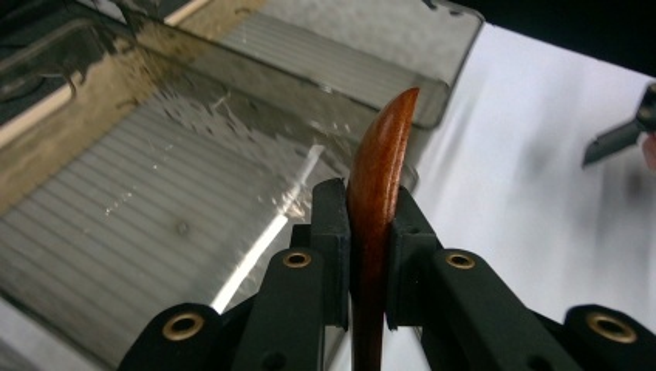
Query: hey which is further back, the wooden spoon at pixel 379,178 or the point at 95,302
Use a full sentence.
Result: Comparing how far the wooden spoon at pixel 379,178 and the point at 95,302 are from the camera, the farther is the point at 95,302.
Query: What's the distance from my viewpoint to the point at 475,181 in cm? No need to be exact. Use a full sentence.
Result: The distance from the camera to the point at 475,181 is 28 cm.
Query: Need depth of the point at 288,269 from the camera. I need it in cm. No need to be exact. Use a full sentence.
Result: The range from the camera to the point at 288,269 is 7 cm.
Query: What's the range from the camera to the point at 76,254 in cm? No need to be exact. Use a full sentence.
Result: From where the picture was taken, the point at 76,254 is about 22 cm away.
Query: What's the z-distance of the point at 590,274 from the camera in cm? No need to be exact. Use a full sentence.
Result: Relative to the camera, the point at 590,274 sits at a depth of 24 cm.
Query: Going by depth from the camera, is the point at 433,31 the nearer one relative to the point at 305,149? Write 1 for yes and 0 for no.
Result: 0
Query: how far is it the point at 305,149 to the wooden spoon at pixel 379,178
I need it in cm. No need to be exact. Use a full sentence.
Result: distance from the point at 305,149 to the wooden spoon at pixel 379,178 is roughly 15 cm
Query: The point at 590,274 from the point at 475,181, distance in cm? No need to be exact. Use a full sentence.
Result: Taking depth into account, the point at 590,274 and the point at 475,181 are 10 cm apart.
